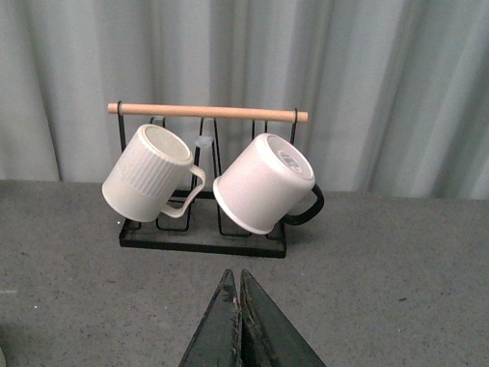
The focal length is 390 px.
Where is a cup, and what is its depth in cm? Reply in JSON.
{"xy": [154, 161], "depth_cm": 42.8}
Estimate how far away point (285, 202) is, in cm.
43.0
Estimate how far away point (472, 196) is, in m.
0.634
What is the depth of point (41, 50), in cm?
56.4
